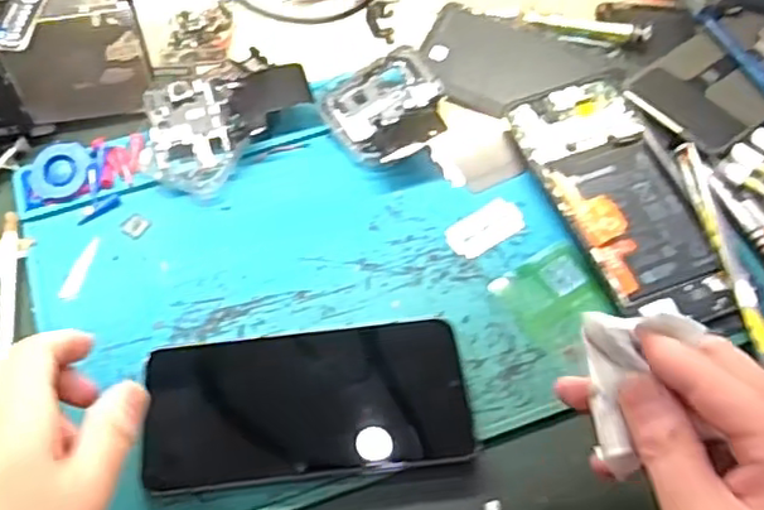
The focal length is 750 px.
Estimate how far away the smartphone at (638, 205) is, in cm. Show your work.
Edges: (570, 85), (722, 331)
Actual size across the line of sight ≈ 16.2 cm
Size in the image = √((722 − 570)² + (331 − 85)²) = 289 px
Distance = focal length × actual size ÷ size in the image = 750 × 16.2 ÷ 289 = 42.0 cm
